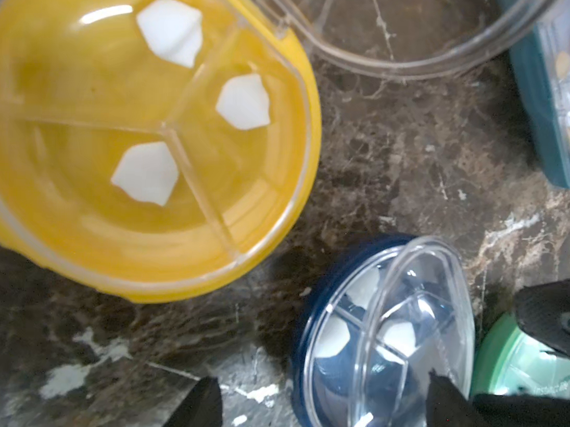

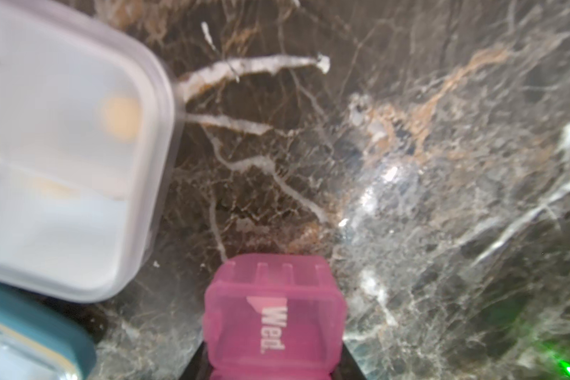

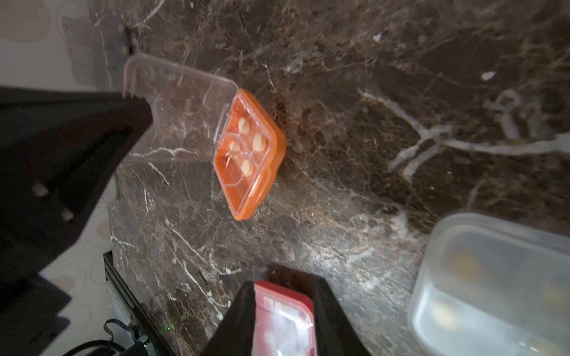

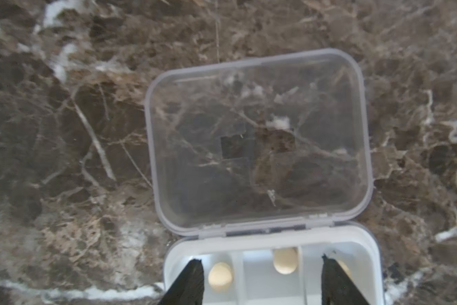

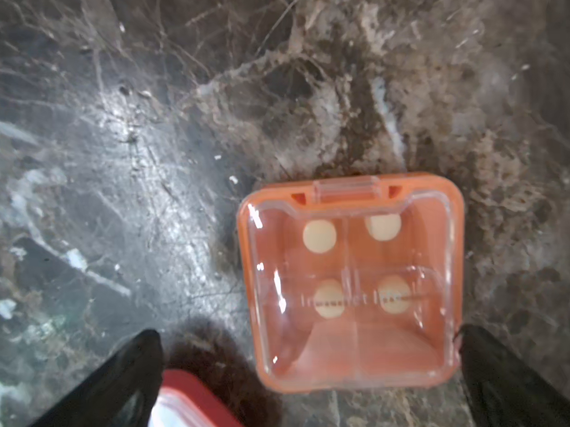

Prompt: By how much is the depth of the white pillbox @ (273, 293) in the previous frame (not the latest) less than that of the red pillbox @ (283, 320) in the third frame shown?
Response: 1.8in

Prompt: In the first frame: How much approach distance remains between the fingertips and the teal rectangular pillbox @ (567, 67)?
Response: 4.0in

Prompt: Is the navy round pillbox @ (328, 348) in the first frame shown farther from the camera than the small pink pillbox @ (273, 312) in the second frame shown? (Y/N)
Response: Y

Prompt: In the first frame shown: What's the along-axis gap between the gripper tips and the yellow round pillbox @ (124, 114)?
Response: 0.7in

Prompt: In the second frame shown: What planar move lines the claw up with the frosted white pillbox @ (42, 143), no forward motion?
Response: 2.2in left / 3.0in up

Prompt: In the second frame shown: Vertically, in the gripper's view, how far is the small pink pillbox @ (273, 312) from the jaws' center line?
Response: 1.3in up

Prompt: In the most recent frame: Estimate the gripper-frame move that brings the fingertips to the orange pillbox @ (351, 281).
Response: 0.5in right / 0.2in up / 0.7in forward

